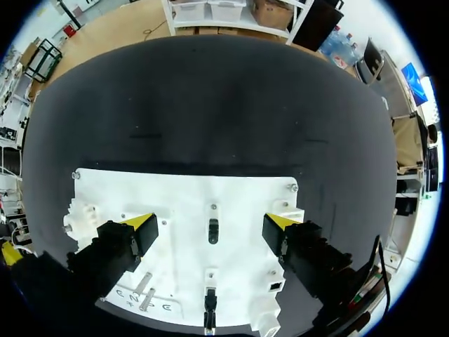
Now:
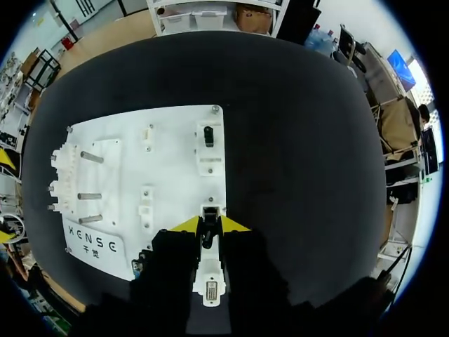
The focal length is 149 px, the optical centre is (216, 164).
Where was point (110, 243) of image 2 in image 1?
[164, 305]
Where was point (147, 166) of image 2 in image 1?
[211, 252]
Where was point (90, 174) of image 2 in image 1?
hidden
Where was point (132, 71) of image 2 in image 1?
[161, 96]
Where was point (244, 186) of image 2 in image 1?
hidden
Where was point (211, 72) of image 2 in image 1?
[280, 121]
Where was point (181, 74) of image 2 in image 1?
[242, 117]
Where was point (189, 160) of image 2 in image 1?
[259, 245]
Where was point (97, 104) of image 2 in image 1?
[110, 145]
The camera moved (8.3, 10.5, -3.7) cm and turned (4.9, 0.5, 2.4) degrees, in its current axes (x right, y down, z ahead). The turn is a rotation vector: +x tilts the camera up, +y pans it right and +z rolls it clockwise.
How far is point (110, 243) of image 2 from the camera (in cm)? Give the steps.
Match in image 1: (164, 305)
Lens distortion: too large to triangulate
Estimated depth ≈ 14.8 cm
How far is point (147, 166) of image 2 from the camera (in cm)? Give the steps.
Match in image 1: (211, 252)
Lens distortion: too large to triangulate
Estimated depth ≈ 17.1 cm
